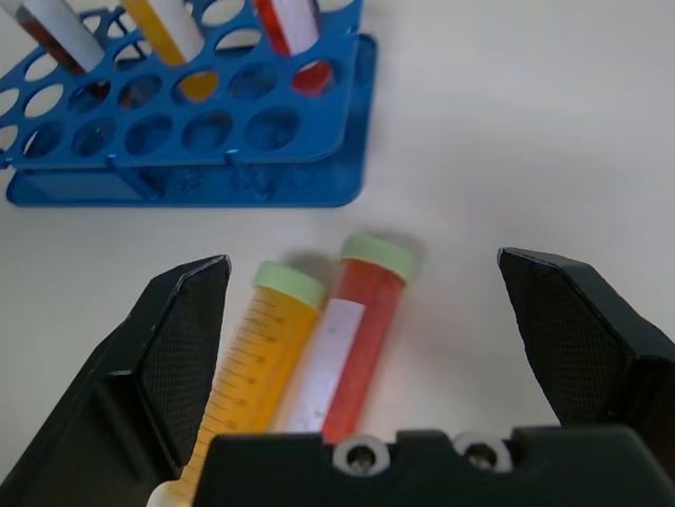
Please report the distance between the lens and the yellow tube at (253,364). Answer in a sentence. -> The distance between the lens and the yellow tube at (253,364) is 7.1 in.
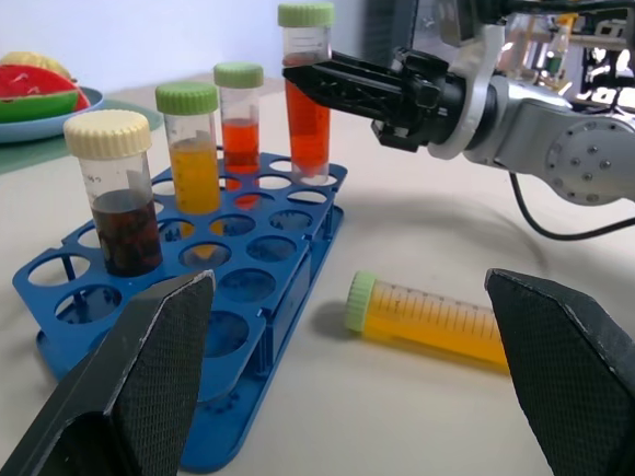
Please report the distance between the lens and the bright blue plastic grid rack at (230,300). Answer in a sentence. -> The distance between the lens and the bright blue plastic grid rack at (230,300) is 8.2 in.
